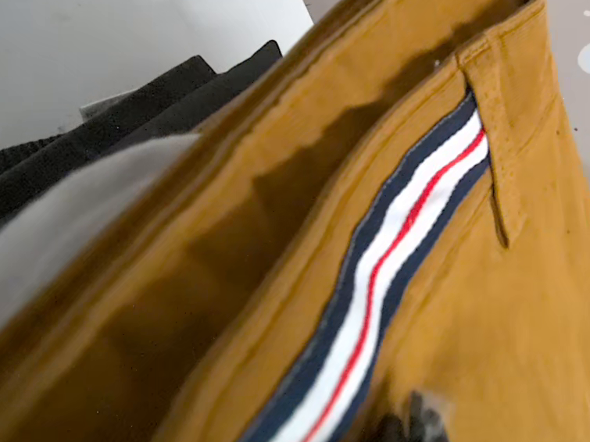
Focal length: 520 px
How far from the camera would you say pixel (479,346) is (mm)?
around 124 millimetres
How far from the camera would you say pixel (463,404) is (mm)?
around 119 millimetres
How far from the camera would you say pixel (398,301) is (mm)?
around 104 millimetres
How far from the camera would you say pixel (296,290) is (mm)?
around 87 millimetres
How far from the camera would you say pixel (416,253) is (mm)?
around 110 millimetres
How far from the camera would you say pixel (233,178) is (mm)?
around 90 millimetres
